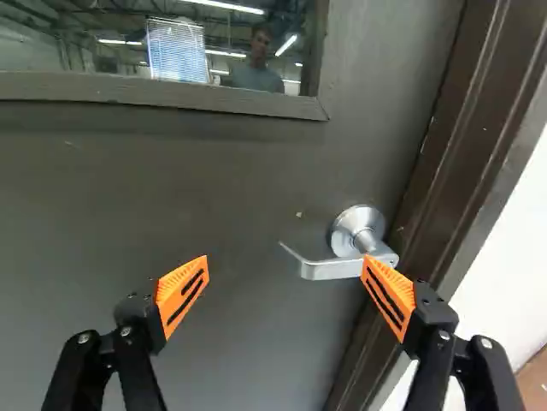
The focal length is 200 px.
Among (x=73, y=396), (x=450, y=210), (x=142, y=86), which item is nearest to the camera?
(x=73, y=396)

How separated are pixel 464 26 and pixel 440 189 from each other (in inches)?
6.73

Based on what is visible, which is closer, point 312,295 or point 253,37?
point 253,37

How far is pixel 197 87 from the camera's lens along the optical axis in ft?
0.577

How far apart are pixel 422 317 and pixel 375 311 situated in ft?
0.941

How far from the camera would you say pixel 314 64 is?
197 mm

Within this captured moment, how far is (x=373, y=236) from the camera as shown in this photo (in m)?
0.268

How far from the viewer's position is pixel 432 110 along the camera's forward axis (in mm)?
243

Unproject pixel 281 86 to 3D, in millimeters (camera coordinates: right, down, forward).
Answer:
(1, -130, 208)

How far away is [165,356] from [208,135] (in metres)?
0.343

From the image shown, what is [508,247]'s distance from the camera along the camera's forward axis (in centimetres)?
27.6

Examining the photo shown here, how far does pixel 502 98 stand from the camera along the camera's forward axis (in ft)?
0.608

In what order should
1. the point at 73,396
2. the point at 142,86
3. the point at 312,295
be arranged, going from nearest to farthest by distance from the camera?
the point at 73,396, the point at 142,86, the point at 312,295

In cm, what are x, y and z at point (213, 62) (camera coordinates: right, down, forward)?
(-6.3, -14.2, 19.0)

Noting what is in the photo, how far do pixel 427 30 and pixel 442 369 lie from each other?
0.966 feet

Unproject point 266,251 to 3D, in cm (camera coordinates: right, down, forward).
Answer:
(-1.9, 5.1, 27.7)

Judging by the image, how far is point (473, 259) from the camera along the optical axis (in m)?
0.247

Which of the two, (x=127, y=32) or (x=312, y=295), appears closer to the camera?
(x=127, y=32)

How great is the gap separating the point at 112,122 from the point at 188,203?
0.097 meters

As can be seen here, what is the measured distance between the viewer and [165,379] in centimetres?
34.3

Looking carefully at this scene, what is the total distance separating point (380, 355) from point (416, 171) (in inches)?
12.51

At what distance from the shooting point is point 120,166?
0.646 feet

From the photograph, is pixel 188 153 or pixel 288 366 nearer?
pixel 188 153
